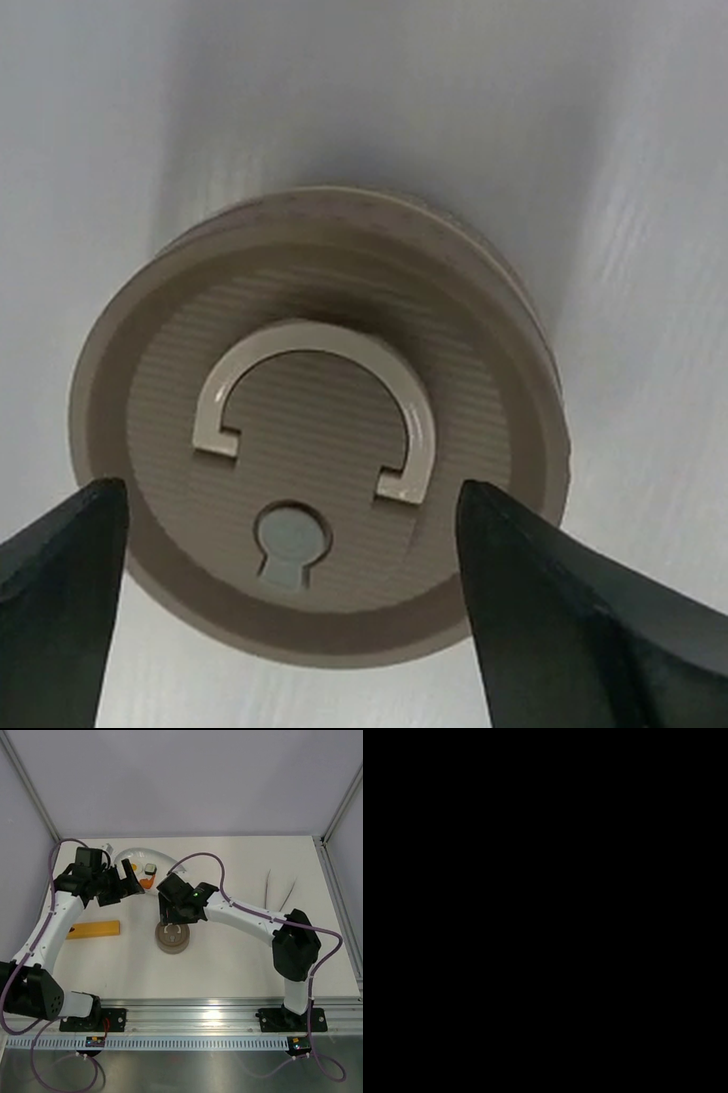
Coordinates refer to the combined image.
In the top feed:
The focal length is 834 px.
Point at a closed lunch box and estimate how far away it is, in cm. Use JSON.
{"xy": [312, 300], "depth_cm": 17.6}
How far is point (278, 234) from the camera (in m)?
0.175
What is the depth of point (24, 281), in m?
0.261
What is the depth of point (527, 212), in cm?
22.3
